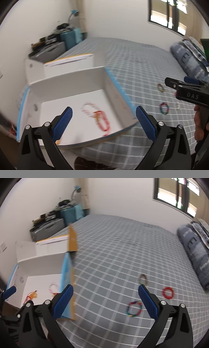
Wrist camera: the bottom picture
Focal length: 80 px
Tell me if the spot at pixel <166, 228> is nearer to the camera than 70 centimetres. Yes or no?
No.
What is the true 3D distance from the spot at pixel <101, 211> to the spot at pixel <166, 228>?
The distance is about 101.5 centimetres.
Which one's further back, the spot at pixel <92, 219> or the spot at pixel <142, 315>?
the spot at pixel <92, 219>
please estimate depth for the spot at pixel <101, 211>
108.6 centimetres from the camera.
Range to the spot at pixel <115, 221>?
The camera is 93.5 centimetres from the spot at pixel <115, 221>.
Give the depth of the spot at pixel <161, 209> relative to the camera.
The spot at pixel <161, 209> sits about 70.5 centimetres away.
Check whether the distance from the camera to the spot at pixel <152, 220> exceeds 70 centimetres. Yes or no?
Yes.
